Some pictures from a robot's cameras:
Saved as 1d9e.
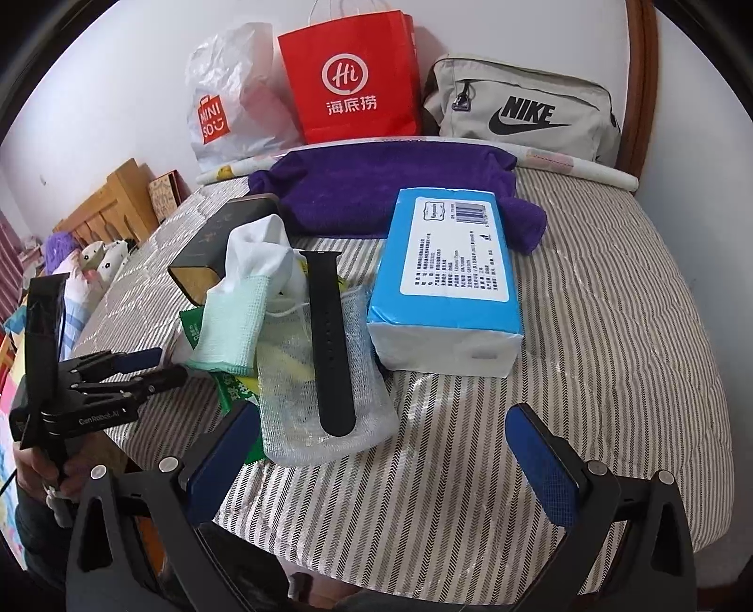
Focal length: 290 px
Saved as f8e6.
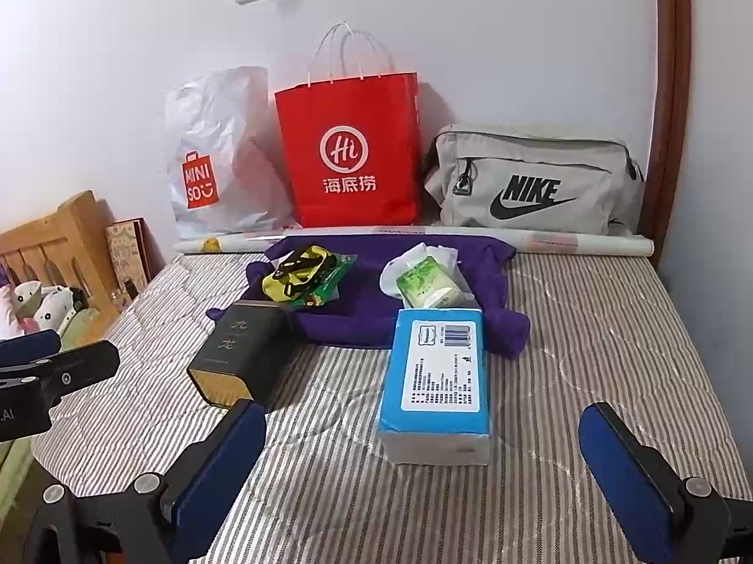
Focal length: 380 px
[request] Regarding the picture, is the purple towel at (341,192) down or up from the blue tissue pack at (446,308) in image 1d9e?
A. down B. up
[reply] B
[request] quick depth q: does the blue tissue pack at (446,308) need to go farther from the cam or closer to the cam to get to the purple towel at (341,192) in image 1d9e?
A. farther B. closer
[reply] A
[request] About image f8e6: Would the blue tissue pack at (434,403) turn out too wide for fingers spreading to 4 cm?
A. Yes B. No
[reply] A
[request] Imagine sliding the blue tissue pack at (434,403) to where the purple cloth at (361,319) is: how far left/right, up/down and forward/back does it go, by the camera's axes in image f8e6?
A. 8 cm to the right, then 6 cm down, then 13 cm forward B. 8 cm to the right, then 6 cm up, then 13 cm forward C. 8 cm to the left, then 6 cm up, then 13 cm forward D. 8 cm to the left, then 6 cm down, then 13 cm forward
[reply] C
